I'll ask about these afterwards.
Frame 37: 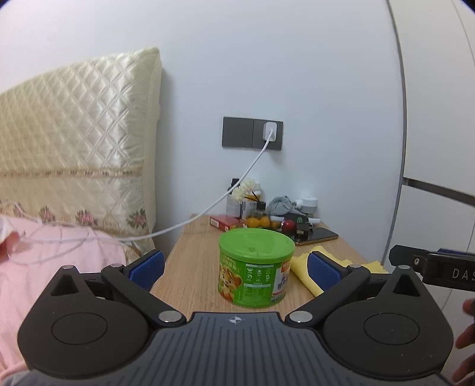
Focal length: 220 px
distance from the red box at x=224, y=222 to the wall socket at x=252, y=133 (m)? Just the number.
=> 0.255
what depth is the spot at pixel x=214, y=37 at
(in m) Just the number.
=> 0.527
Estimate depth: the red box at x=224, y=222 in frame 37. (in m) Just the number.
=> 0.525
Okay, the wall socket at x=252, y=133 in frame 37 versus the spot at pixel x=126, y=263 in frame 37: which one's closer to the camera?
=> spot at pixel x=126, y=263 in frame 37
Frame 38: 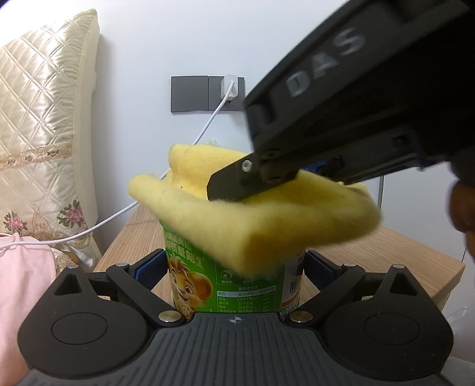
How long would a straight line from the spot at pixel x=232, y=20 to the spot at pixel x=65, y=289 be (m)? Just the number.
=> 0.747
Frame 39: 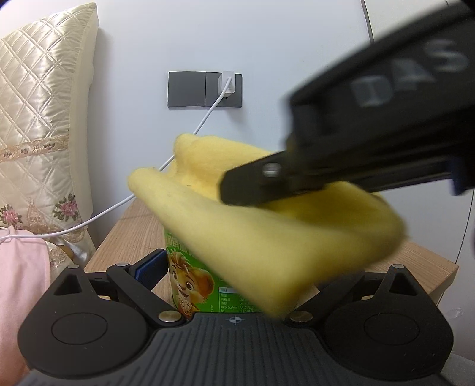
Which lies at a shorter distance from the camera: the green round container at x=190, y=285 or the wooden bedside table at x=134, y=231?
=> green round container
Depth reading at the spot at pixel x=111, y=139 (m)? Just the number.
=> 0.428
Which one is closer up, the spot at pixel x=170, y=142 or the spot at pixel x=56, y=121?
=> spot at pixel x=56, y=121
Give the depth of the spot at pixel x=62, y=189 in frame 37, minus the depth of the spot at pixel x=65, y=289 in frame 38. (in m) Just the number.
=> 0.405
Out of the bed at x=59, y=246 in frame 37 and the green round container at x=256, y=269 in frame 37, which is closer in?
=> green round container
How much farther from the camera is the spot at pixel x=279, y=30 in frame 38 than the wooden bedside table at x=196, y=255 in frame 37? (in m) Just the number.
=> 0.154
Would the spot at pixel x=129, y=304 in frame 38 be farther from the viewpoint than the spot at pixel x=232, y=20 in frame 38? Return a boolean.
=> False
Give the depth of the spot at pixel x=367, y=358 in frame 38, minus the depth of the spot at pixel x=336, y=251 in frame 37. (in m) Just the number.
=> -0.395
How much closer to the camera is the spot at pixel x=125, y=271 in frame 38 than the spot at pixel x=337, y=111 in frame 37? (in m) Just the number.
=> 0.497
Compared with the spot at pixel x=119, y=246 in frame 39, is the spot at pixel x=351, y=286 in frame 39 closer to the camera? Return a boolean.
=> True
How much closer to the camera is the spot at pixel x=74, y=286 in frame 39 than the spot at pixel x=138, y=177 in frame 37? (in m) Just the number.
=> 0.427
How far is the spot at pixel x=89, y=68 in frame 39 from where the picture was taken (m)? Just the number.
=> 0.345
